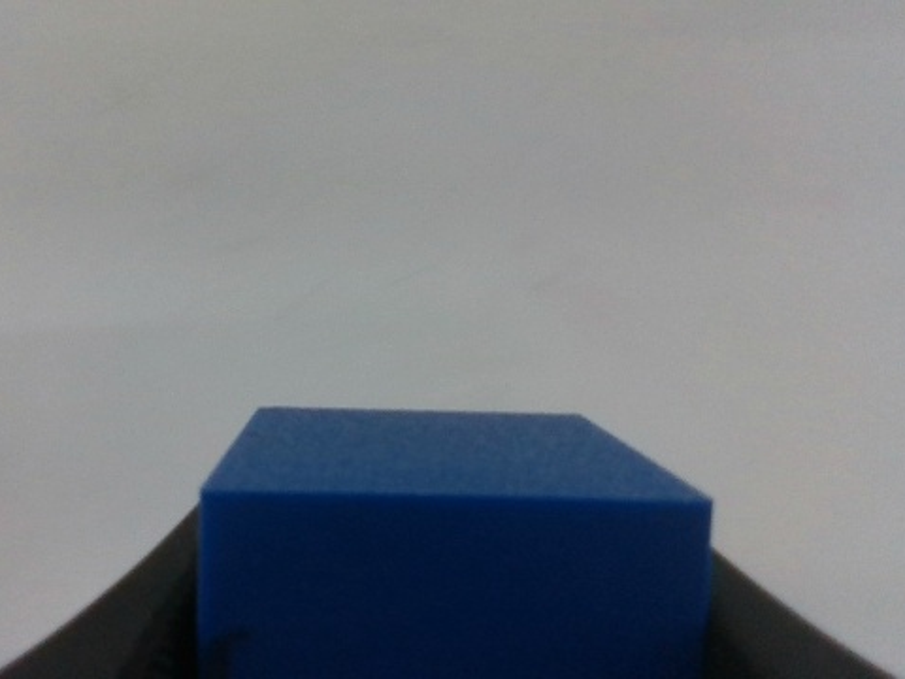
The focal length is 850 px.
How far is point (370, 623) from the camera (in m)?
0.091
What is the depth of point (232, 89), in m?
0.330
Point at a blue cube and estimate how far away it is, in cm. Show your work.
Location: (436, 546)
Opposite edges: (200, 543), (707, 543)
Apparent size = 707 − 200 = 507 px
True size ≈ 5.5 cm
Distance from the camera = focal length × true size ÷ apparent size = 850 × 5.5 ÷ 507 = 9.2 cm
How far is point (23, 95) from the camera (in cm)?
32.5
